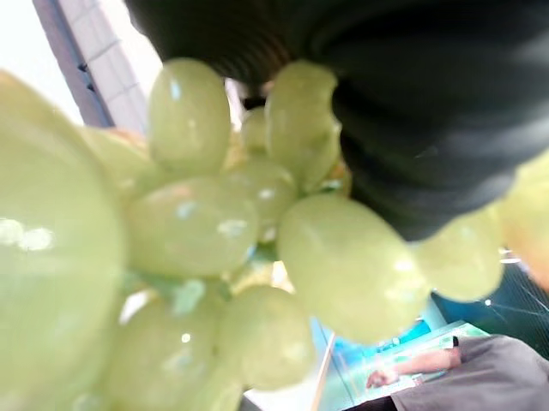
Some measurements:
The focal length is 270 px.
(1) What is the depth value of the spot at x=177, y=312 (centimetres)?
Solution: Estimated at 6.0 centimetres.
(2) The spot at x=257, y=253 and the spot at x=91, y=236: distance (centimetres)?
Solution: ~4.1 centimetres
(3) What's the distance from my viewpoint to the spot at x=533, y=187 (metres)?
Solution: 0.091 metres or so.
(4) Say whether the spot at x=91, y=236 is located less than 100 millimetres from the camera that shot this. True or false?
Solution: true
